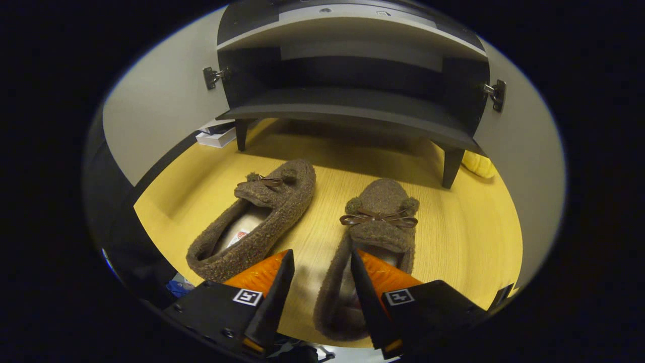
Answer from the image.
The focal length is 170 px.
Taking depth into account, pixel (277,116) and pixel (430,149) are 370 mm apart.
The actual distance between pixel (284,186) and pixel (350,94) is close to 257 mm.
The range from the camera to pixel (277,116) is 223 mm.
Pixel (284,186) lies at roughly 175 mm from the camera.
